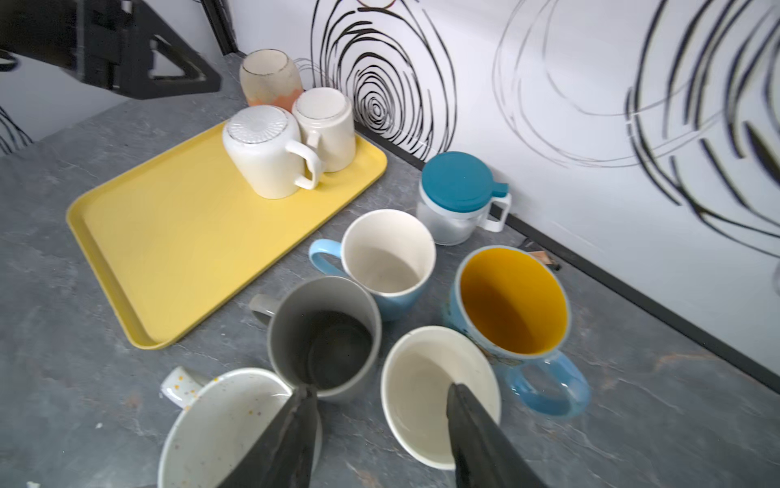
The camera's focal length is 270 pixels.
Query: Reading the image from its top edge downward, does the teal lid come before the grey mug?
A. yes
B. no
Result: A
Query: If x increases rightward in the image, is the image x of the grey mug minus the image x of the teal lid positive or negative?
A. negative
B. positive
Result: A
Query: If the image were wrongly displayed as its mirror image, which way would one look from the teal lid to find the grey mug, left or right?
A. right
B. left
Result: A
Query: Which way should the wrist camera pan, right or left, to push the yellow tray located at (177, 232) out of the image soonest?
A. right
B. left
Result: A
